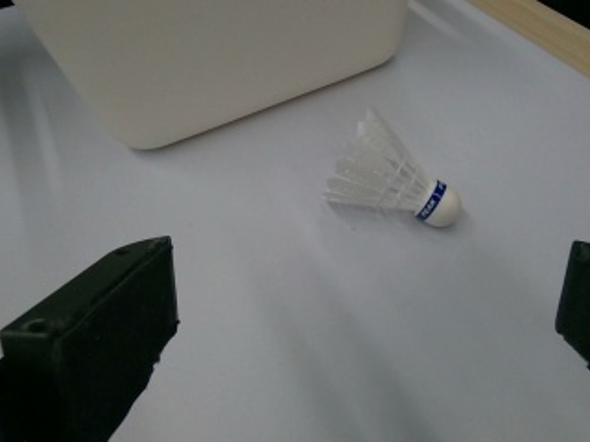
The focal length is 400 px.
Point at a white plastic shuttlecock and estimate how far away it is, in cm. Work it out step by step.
Location: (382, 179)
Endpoints: (350, 155), (455, 215)
Size in pixels = √((455 − 350)² + (215 − 155)²) = 121 px
Physical size ≈ 7.2 cm
Distance from the camera = focal length × physical size / size in pixels = 400 × 7.2 / 121 = 23.8 cm
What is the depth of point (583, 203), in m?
0.256
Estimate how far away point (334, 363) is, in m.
0.204
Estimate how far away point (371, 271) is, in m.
0.234
